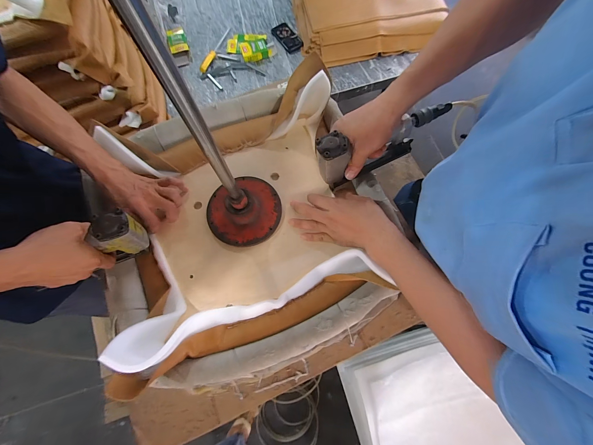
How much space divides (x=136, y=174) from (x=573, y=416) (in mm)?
628

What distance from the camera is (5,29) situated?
571mm

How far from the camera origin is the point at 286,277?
464 mm

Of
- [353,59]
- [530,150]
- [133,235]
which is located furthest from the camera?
[353,59]

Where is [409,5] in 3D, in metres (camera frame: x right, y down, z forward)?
(0.485, -0.933, 1.088)

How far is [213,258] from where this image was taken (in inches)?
19.07

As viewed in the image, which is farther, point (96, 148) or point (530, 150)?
point (96, 148)

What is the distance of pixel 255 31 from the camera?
1143mm

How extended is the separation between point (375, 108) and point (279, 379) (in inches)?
19.01

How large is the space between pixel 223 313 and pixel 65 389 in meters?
1.453

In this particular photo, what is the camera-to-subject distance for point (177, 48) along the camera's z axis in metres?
1.092

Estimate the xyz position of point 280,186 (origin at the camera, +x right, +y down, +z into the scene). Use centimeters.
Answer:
(-3.4, -7.5, 52.8)

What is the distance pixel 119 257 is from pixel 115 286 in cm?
5.1

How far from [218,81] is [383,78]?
0.691 meters

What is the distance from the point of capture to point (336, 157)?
401mm

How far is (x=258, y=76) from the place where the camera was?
106.4cm

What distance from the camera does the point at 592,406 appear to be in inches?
5.90

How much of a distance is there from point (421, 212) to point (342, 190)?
0.616 ft

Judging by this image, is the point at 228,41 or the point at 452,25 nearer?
the point at 452,25

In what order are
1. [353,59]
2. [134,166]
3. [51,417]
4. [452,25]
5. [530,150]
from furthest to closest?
[51,417]
[353,59]
[134,166]
[452,25]
[530,150]

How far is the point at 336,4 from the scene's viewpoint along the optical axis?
1072 mm

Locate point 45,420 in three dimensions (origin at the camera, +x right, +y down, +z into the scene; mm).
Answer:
(-1262, 995, 1276)

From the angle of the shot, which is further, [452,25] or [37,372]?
[37,372]
